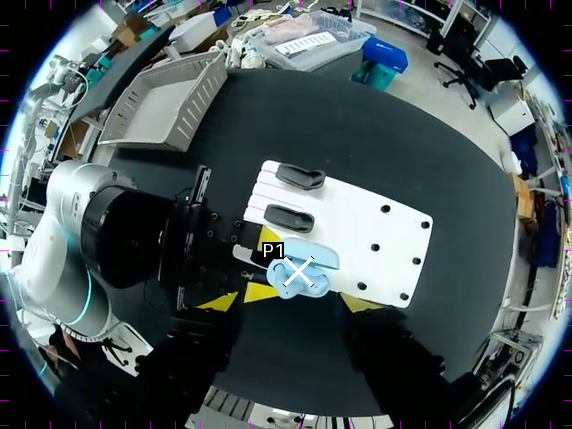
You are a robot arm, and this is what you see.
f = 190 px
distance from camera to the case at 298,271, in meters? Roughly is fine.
0.13 metres or so.

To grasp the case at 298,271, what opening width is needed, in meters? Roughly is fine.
Maybe 0.04 metres.

